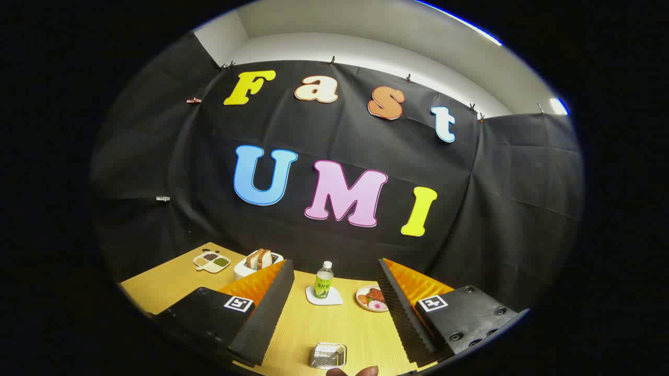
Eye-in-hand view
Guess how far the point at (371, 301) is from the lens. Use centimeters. Somewhere near 56.7 centimeters.
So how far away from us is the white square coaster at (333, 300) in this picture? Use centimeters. 56.6 centimeters from the camera.
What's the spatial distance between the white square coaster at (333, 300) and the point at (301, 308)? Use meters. Around 0.143 meters.
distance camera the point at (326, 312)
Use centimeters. That's 48.6 centimeters.
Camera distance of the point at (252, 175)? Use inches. About 30.4 inches from the camera.
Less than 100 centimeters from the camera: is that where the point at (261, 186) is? Yes.
